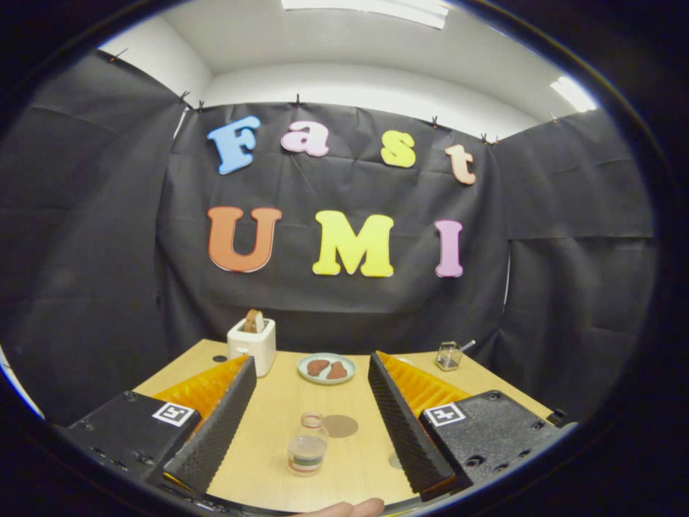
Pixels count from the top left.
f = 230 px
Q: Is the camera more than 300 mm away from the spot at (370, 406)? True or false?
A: True.
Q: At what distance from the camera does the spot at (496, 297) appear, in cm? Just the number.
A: 106.2
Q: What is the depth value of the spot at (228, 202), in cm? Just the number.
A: 90.7
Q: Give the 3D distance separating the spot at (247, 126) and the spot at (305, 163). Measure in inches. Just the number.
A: 16.5
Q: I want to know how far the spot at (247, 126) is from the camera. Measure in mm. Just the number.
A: 943
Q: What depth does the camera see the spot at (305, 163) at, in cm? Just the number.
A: 97.9
